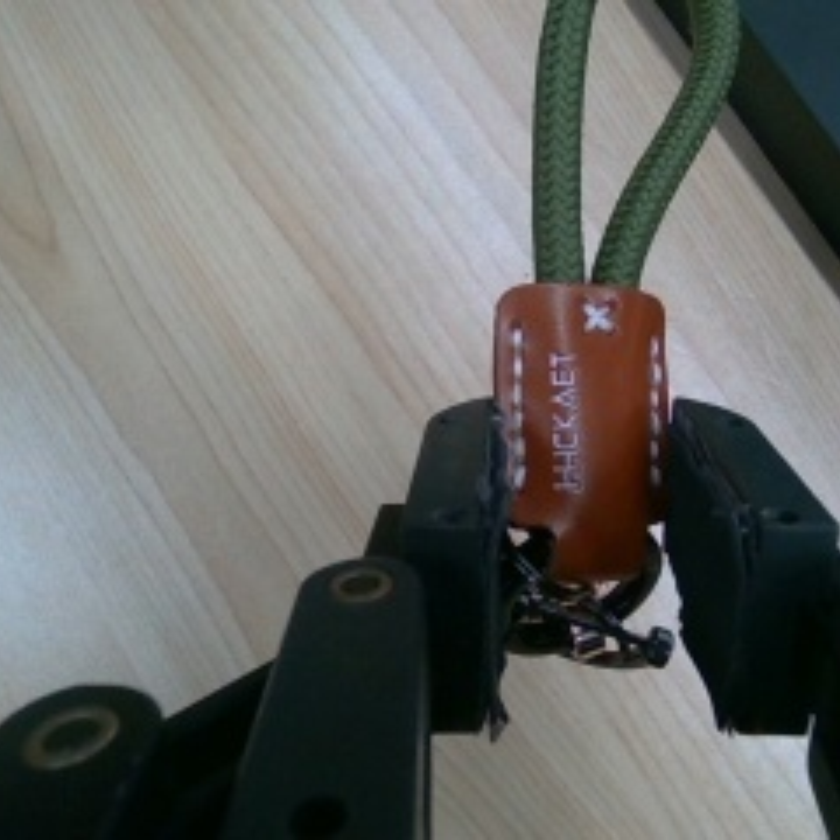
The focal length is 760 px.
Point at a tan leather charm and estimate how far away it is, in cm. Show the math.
Location: (579, 334)
Edges: (581, 285), (581, 582)
Span in the image = 582 - 285 = 297 px
Physical span ~ 3.8 cm
Depth = focal length * physical span / span in the image = 760 * 3.8 / 297 = 9.7 cm
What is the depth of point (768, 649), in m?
0.078
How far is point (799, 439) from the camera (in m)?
0.211
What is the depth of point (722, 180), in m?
0.220
